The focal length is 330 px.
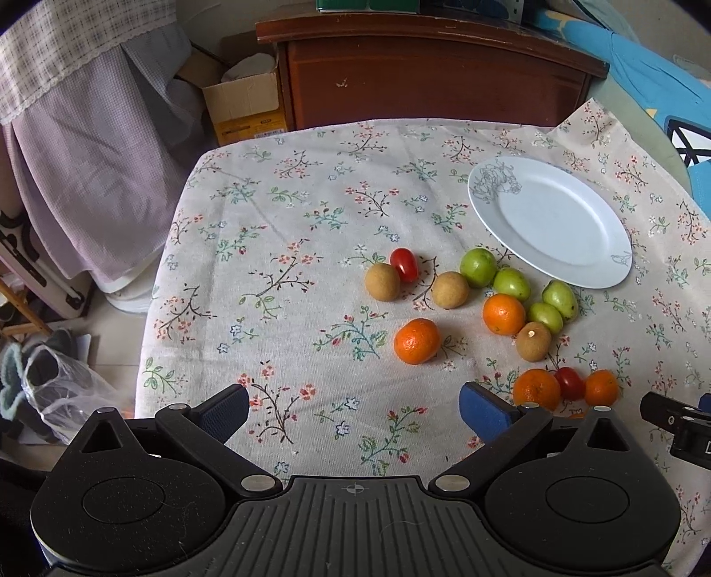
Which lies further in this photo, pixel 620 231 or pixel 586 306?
pixel 620 231

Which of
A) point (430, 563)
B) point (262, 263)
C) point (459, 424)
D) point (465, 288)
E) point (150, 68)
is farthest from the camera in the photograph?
point (150, 68)

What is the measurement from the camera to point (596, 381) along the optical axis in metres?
0.189

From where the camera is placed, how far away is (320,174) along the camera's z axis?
13.66 inches

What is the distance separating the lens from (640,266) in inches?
10.72

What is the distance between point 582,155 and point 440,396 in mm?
455

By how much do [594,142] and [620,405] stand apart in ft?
1.327

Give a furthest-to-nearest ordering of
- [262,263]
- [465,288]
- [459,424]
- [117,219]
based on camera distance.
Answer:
[117,219]
[262,263]
[465,288]
[459,424]

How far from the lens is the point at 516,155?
1.191ft

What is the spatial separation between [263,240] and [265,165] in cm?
13.1

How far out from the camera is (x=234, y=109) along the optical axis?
1.487ft

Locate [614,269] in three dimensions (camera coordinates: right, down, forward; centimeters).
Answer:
(26.1, -3.7, 25.9)

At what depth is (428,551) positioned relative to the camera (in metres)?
0.043

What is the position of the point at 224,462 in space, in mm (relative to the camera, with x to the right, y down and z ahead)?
(-31, 37, 68)

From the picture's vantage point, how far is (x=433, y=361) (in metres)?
0.226

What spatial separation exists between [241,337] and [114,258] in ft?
1.406

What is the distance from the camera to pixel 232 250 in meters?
0.283

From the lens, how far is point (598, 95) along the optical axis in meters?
0.336

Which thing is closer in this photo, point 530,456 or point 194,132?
point 530,456

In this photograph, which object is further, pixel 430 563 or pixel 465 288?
pixel 465 288

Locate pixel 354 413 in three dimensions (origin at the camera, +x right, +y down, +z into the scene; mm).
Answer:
(-1, 69, 206)

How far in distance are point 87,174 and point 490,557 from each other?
0.610 metres

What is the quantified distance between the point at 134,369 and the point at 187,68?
0.595 meters
